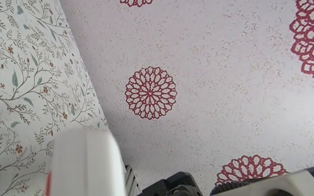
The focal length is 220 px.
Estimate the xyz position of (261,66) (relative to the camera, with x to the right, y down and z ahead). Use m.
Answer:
(0.278, -0.081, 0.760)

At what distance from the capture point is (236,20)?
29.36 inches

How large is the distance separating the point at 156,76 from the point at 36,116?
478mm

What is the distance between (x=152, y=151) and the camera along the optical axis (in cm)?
80.9

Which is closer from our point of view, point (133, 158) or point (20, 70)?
point (20, 70)

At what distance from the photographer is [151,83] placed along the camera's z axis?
30.75 inches

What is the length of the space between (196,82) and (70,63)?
408 mm

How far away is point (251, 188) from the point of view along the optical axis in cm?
17.2

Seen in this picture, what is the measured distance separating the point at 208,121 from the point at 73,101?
45.1cm

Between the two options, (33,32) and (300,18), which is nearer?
(33,32)

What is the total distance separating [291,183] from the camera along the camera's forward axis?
0.510 ft

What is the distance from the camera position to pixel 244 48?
75.6 centimetres

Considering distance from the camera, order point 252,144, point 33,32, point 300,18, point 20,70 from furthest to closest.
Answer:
point 252,144 > point 300,18 > point 33,32 > point 20,70

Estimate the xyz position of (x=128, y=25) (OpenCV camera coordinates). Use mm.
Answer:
(-105, -231, 759)

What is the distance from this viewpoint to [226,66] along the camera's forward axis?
764 mm

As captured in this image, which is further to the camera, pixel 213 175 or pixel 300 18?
pixel 213 175

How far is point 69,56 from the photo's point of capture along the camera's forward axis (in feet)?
1.996

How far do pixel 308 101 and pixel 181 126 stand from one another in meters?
0.327

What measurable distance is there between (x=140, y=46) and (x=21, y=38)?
431 millimetres

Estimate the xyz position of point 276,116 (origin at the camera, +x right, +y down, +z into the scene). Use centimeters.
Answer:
(32.3, 5.2, 77.5)

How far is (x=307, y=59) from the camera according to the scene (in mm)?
750

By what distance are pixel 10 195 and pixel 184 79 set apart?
2.037 feet

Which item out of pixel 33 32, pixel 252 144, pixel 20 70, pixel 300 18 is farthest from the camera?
pixel 252 144
